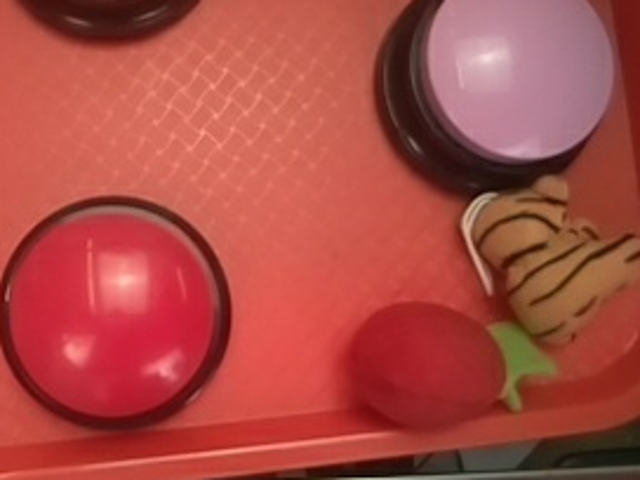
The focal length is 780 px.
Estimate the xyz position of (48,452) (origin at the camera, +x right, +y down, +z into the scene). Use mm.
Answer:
(-99, 78, 271)

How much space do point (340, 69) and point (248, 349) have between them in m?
0.116

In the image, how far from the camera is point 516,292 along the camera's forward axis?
0.311 metres

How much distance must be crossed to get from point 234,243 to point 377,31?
10.3cm

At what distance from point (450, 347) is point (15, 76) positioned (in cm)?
19.2

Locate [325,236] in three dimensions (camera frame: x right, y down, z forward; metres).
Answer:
(0.003, -0.002, 0.309)

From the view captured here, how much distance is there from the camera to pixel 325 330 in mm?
304

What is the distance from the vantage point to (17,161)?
288 mm

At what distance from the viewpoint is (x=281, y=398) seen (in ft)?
0.973

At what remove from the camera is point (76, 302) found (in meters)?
0.254

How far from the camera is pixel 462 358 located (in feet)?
0.908

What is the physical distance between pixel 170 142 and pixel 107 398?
0.340ft

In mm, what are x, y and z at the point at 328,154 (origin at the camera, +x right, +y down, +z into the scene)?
(3, -34, 314)

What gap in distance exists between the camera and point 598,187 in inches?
13.30

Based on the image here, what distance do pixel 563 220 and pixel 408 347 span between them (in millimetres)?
87

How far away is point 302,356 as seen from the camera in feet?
0.985

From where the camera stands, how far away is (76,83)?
0.975 feet

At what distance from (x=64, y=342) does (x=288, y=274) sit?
92mm
